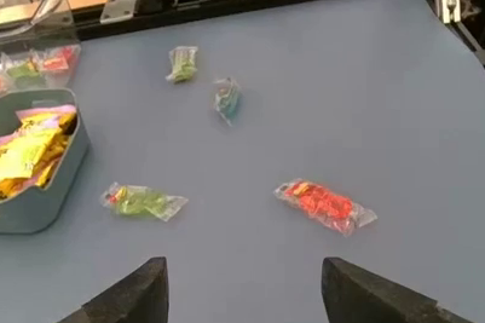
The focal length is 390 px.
Query: The teal container located at x=22, y=214 is the target. Which way does the candy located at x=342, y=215 have to move in the image to reach it, right or left?
Result: left
Query: Is the candy narrow enough for a parallel gripper with a 0.45 in stroke? Answer yes or no.
Result: no
